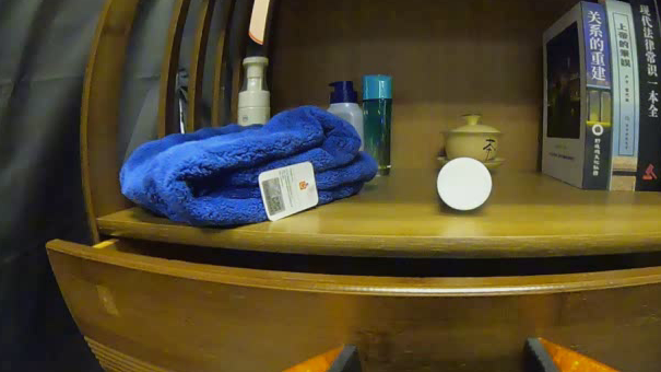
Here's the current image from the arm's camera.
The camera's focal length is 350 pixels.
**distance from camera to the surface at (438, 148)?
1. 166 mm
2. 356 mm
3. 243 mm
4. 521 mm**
4.

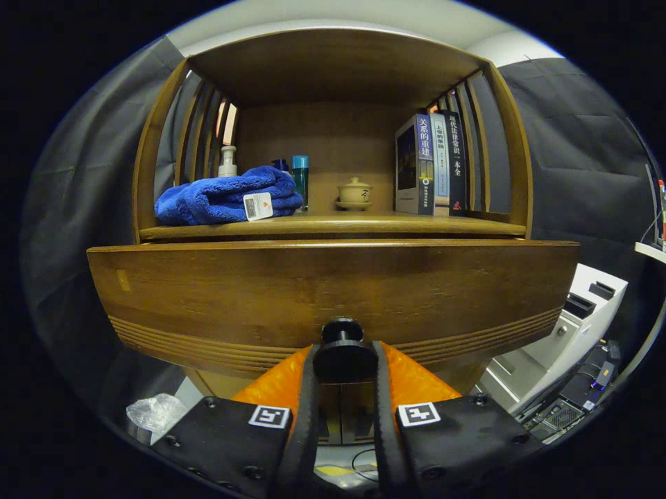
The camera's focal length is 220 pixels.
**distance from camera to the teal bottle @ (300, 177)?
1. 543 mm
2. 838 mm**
1.

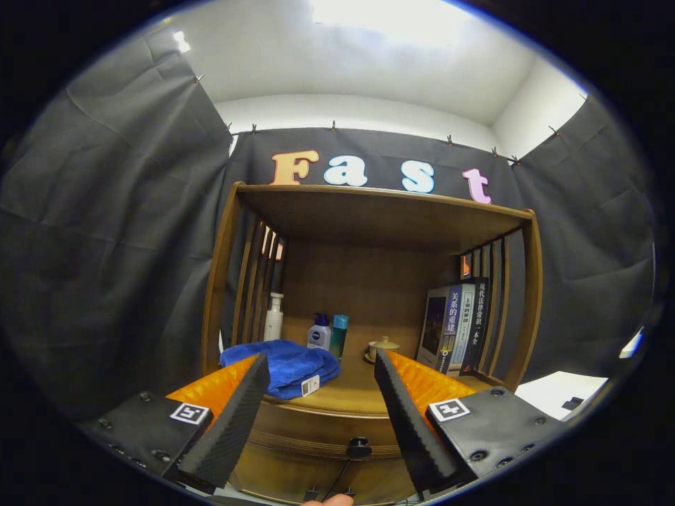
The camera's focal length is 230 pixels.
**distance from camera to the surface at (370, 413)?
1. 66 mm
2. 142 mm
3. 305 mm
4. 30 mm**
3.

